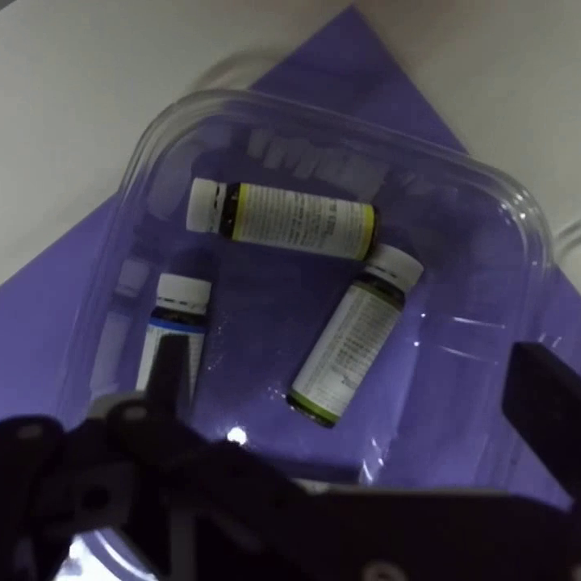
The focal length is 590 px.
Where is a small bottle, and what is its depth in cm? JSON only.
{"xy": [367, 313], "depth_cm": 24.4}
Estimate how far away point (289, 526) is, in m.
0.079
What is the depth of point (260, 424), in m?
0.264
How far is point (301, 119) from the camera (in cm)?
26.5
